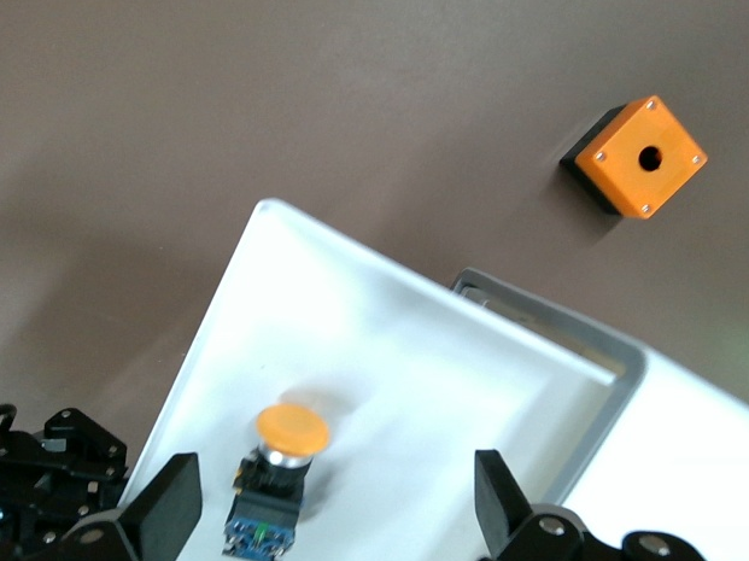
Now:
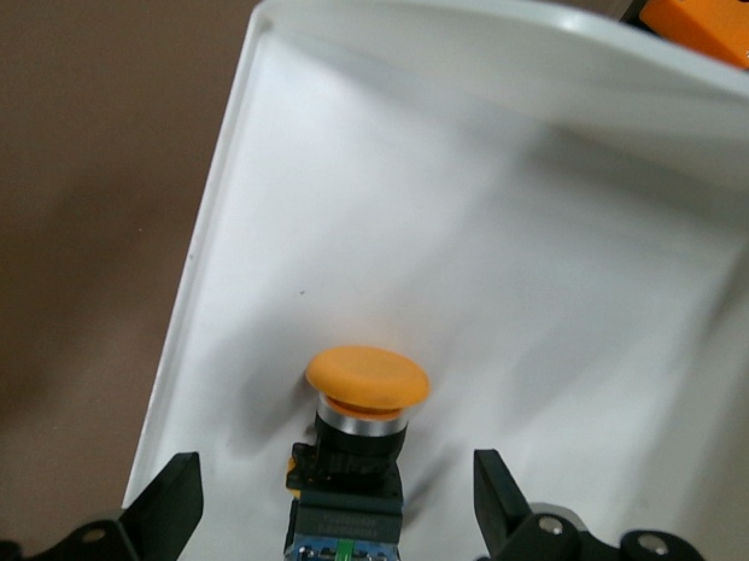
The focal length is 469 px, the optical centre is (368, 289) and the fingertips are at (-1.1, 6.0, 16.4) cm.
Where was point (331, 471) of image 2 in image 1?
[261, 482]
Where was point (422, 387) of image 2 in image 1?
[323, 442]
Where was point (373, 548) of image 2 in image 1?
[279, 530]
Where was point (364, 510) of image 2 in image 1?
[277, 507]
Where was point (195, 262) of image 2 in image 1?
[199, 342]
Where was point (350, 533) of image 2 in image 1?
[266, 519]
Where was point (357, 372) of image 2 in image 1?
[286, 427]
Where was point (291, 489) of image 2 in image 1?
[236, 487]
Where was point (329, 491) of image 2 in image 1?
[258, 493]
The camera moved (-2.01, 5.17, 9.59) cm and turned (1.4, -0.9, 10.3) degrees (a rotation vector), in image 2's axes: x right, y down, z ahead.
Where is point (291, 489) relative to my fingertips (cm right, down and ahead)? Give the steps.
Same point in image 1: (236, 487)
Lens distortion: small, but the parallax is too slight for a reliable depth
Depth ≈ 16.0 cm
Right of the camera = (x - centre x) · depth / focal length = (291 - 368) · 16.0 / 469 = -2.6 cm
Down from the camera = (y - centre y) · depth / focal length = (489 - 289) · 16.0 / 469 = 6.8 cm
From the fingertips = (right, down, depth) - fingertips = (-2.6, 6.8, 16.0) - (-1.1, 6.0, 16.4) = (-1.5, 0.8, -0.4) cm
Between the fingers? yes
